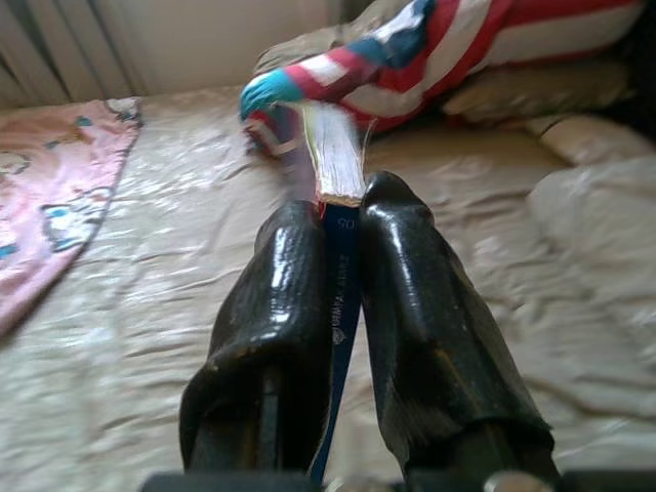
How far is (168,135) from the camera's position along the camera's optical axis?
1115 mm

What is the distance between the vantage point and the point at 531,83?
2.940 ft

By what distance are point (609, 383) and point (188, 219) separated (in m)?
0.72

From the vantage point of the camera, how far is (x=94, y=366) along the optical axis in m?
0.55

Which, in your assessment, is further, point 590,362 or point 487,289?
point 487,289

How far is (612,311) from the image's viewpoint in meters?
0.53

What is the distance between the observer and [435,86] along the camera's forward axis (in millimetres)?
895

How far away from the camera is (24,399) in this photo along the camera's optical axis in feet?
1.71

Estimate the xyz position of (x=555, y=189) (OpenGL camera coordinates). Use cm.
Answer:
(37.6, 8.9, -66.7)

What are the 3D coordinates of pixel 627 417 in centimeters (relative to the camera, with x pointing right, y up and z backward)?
(32.5, -18.7, -43.7)

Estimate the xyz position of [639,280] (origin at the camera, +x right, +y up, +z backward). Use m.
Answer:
(0.390, -0.046, -0.505)

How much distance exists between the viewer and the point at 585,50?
87.2 cm

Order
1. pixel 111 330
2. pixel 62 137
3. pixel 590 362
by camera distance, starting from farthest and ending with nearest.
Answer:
pixel 62 137 → pixel 111 330 → pixel 590 362

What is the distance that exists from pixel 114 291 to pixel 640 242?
77.2 cm

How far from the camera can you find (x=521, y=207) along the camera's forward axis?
75.2cm

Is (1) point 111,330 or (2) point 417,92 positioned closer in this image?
(1) point 111,330

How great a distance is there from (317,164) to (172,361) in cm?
52.8

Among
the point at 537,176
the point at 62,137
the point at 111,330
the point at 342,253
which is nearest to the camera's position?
the point at 342,253

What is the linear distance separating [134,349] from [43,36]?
119.5 centimetres

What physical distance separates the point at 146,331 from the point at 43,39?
1.17 meters

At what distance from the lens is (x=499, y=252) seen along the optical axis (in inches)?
26.37

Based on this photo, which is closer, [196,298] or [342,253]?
[342,253]

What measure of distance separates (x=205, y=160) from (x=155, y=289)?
427mm
